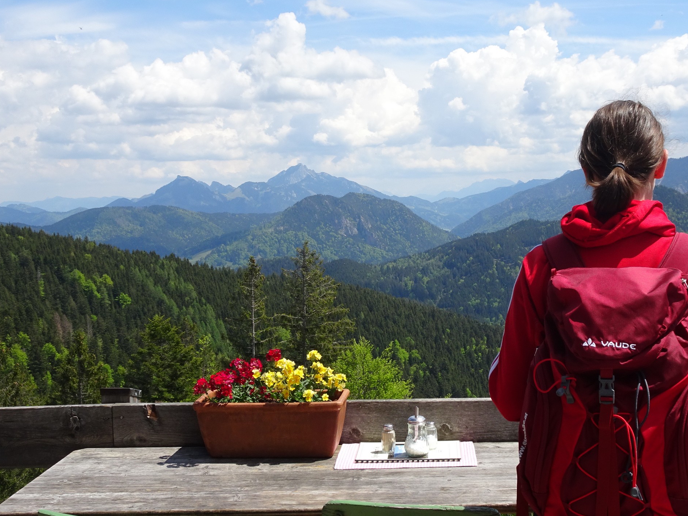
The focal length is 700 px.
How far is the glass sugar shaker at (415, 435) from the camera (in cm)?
344.1
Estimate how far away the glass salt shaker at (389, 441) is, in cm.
349.8
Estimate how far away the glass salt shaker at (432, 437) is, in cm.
354.3
